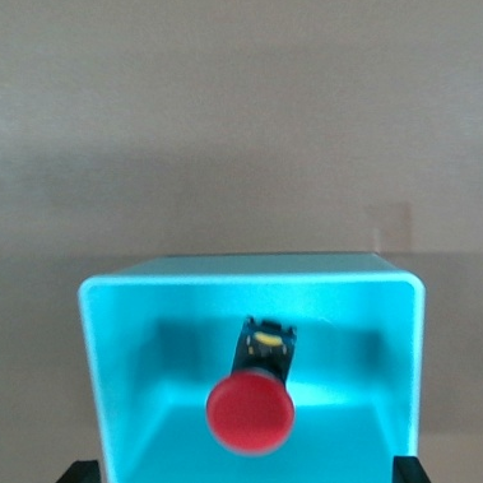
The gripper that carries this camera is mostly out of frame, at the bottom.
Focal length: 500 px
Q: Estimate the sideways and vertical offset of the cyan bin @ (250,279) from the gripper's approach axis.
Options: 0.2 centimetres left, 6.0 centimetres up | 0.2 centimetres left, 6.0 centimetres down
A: 0.2 centimetres left, 6.0 centimetres up
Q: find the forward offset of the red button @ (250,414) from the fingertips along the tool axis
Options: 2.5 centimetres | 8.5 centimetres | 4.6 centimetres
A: 4.6 centimetres
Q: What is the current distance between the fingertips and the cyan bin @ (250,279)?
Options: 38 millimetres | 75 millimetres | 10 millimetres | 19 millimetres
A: 75 millimetres
